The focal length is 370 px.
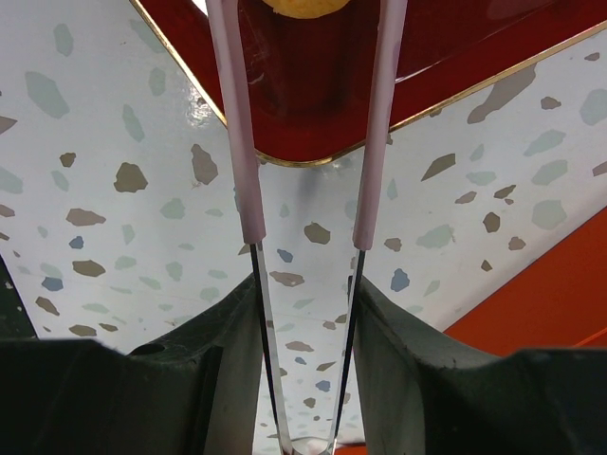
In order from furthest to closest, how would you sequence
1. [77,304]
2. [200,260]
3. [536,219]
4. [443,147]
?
[77,304]
[200,260]
[536,219]
[443,147]

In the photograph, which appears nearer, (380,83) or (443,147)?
(380,83)

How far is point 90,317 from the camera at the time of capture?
0.831ft

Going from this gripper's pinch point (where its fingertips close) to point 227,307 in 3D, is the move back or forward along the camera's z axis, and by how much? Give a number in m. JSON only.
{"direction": "back", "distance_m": 0.047}

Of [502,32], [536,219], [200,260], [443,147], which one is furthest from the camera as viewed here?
[200,260]

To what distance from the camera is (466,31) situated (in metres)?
0.133

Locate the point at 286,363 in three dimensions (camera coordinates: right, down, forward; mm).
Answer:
(-18, 99, 284)

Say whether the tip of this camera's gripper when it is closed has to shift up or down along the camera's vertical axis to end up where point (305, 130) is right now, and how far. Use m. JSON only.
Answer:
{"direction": "up", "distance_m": 0.061}

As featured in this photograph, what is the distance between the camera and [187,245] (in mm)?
208

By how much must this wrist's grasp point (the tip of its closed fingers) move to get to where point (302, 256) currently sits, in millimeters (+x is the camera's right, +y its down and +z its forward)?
(-4, -5, 62)

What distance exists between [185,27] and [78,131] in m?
0.075

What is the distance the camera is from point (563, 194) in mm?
180

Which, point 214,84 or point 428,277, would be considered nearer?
point 214,84

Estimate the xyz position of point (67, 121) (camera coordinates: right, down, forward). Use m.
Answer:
(-0.107, -0.049, 0.162)

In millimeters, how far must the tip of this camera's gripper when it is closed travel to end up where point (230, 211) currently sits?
65

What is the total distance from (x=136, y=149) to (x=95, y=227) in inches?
2.37

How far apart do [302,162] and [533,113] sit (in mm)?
99

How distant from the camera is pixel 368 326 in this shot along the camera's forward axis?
0.320 ft

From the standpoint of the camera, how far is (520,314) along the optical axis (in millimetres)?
205

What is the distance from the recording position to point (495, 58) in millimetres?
129

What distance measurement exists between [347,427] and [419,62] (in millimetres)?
331

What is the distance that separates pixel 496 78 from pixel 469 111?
29mm

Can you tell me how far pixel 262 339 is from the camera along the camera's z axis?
127 mm

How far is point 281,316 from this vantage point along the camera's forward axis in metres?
0.247

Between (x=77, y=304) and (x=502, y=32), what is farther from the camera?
(x=77, y=304)

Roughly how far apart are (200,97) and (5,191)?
11.9 centimetres

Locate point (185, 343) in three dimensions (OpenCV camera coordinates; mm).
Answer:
(-26, 22, 76)
